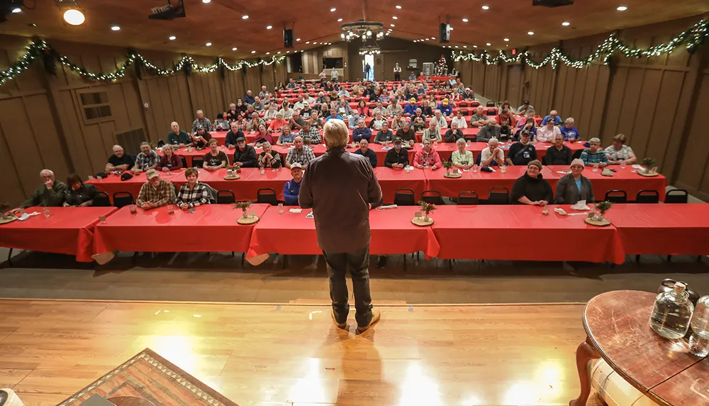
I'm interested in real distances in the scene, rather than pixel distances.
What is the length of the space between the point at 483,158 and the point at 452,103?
8746mm

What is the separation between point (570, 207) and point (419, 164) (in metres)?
2.80

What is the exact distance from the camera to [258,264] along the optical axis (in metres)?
4.97

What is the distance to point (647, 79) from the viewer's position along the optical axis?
9047mm

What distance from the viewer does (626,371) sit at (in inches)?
73.1

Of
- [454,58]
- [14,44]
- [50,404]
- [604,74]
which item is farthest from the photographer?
[454,58]

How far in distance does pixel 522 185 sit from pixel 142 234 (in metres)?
5.40

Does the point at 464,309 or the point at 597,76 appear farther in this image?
the point at 597,76

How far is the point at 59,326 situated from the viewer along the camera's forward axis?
3.78 metres

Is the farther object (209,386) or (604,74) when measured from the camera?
(604,74)

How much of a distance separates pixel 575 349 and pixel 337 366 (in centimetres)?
213

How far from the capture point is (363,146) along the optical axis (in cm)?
704

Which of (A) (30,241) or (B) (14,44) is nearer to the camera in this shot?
(A) (30,241)

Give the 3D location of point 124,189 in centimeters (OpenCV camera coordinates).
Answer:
(-433, -25, 684)

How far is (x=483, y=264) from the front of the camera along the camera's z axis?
4.96 metres

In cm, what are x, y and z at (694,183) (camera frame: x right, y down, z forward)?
(711, -40, 759)

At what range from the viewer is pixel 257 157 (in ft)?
26.1

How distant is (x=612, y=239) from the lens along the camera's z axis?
4.30 metres

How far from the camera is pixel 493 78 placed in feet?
76.9

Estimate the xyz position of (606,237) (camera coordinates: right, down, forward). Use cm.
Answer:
(299, 40, 430)

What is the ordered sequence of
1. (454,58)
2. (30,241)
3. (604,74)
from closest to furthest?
(30,241) → (604,74) → (454,58)

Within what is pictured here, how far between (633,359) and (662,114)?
30.3 feet

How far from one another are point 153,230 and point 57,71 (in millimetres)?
7280
